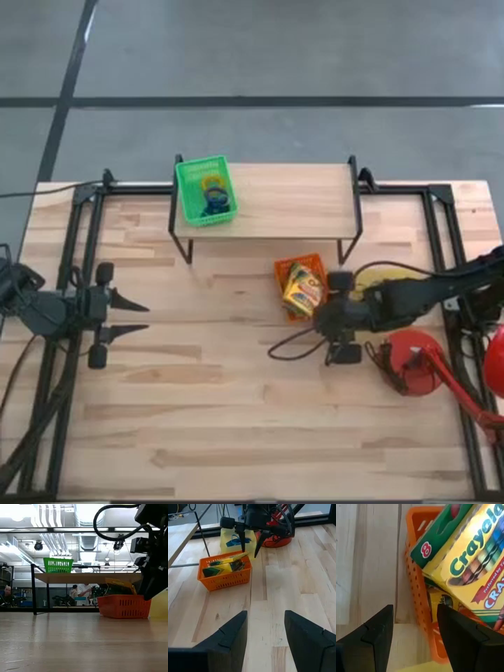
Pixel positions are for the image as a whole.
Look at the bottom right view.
(1) Exercise: find the lateral displacement from the fingertips to the Crayola crayon box at column 485, row 569. No need to be exact. Say it as you would aloud.
Solution: Forty-two millimetres to the right.
(2) Which vertical adjustment, up or down in the camera picture, aims the jaws straight at the Crayola crayon box at column 485, row 569?
Solution: Up.
